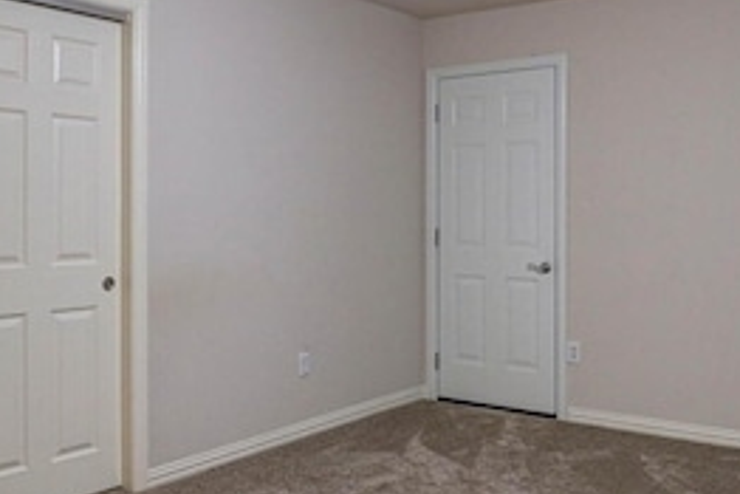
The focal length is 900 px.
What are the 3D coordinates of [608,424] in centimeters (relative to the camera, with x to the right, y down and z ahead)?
(129, 95, 491)

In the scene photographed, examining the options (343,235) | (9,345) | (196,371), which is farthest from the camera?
(343,235)

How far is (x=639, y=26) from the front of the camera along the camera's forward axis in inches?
187

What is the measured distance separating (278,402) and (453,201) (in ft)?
5.54

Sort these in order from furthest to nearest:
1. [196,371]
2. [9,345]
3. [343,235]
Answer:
[343,235], [196,371], [9,345]

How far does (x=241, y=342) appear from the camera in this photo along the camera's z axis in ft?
14.2

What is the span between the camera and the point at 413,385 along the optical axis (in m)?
5.53

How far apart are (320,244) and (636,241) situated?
1.70 m

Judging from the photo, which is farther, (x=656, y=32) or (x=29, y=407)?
(x=656, y=32)

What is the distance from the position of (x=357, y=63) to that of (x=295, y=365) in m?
1.70

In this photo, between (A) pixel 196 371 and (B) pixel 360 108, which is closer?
(A) pixel 196 371

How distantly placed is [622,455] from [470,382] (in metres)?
1.25

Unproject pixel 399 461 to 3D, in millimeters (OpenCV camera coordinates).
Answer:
(139, 996, 4276)

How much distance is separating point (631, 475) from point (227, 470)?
1807mm

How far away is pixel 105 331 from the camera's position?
3.79 meters

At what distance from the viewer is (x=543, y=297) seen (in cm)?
514

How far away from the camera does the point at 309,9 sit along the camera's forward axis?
15.2ft

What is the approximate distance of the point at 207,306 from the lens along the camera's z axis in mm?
4139

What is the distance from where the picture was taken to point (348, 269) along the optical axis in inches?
197

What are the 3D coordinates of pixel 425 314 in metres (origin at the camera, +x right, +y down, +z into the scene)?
(0.34, 0.41, 5.58)

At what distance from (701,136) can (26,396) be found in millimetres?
3419

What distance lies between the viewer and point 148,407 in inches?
152

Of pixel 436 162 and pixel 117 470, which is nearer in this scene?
pixel 117 470
